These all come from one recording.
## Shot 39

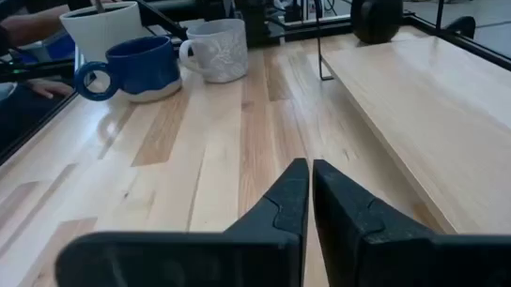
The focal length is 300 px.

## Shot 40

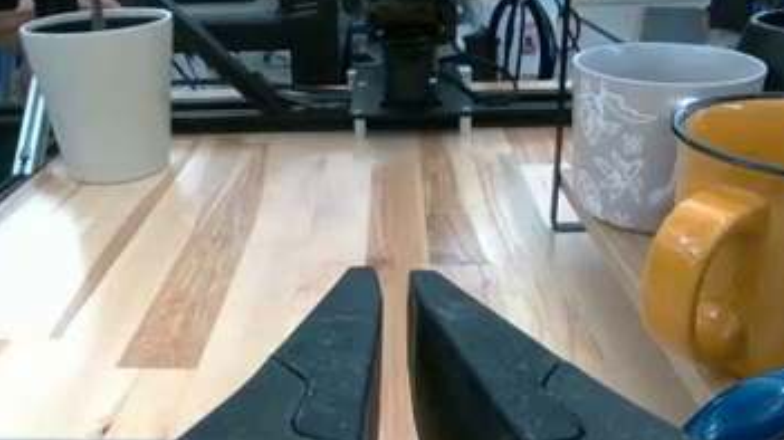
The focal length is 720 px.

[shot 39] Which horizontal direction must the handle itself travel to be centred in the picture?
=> Right
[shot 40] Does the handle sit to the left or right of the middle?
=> Right
